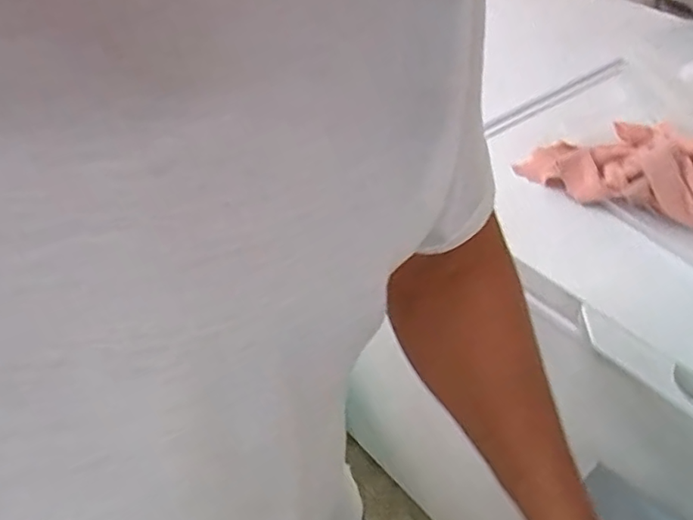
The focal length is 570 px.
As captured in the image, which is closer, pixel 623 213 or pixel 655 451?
pixel 655 451

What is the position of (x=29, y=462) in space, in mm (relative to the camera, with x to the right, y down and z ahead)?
(-97, 66, 197)

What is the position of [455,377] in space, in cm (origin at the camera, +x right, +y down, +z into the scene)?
(8.0, 8.5, 39.4)

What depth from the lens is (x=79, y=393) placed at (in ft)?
0.629

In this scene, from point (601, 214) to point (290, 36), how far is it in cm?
46.5

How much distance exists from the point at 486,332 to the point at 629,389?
197 millimetres

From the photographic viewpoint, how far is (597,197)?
1.810 feet

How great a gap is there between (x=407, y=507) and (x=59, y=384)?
133.3 centimetres

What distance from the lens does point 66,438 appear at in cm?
19.8

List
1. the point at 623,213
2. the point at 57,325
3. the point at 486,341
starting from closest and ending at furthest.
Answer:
the point at 57,325, the point at 486,341, the point at 623,213

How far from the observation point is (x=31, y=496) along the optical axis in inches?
7.98

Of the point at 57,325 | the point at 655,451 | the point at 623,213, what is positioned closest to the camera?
the point at 57,325

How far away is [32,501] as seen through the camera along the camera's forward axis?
0.668ft

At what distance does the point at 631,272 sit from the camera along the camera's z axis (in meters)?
0.551

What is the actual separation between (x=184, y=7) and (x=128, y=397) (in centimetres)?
11.8

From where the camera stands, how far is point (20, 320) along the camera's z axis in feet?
0.578

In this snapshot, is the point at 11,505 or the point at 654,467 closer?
the point at 11,505

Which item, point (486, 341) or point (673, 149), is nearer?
point (486, 341)

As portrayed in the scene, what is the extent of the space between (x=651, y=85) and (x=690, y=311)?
31.7 centimetres

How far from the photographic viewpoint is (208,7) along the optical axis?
0.168 meters

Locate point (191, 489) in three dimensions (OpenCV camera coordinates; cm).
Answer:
(-5.7, 9.0, 22.8)

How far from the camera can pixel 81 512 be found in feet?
0.699
